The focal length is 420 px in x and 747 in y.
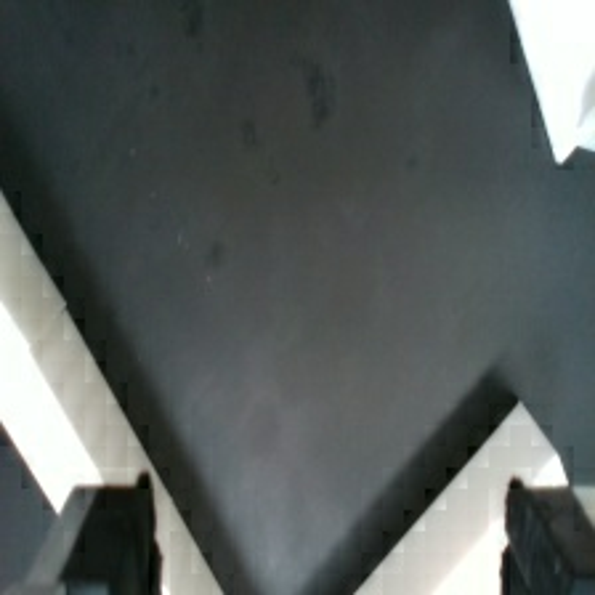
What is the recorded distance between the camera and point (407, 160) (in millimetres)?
185

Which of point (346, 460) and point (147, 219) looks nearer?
point (147, 219)

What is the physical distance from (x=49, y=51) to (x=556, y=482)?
23.0 centimetres

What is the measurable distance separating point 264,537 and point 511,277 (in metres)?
0.139

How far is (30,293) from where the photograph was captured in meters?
0.172

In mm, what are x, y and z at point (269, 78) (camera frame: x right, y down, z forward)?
(-14, -51, 177)

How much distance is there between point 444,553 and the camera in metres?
0.192

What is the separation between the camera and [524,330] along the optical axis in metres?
0.200

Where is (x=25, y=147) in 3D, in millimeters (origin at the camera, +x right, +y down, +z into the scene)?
(-116, -34, 177)

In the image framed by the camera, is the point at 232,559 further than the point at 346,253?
Yes

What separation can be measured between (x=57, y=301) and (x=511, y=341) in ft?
0.681

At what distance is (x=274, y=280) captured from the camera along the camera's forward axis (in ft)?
0.626

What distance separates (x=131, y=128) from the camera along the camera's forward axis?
0.177m

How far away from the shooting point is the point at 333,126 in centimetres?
18.1

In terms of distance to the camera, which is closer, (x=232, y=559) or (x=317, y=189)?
(x=317, y=189)

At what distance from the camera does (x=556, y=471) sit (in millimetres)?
176

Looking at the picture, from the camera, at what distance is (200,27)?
0.565ft

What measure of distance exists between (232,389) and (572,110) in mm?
166

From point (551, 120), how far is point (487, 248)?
40 millimetres

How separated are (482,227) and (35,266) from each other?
196 mm

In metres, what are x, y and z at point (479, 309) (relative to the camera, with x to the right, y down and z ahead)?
(0.083, 0.004, 0.198)
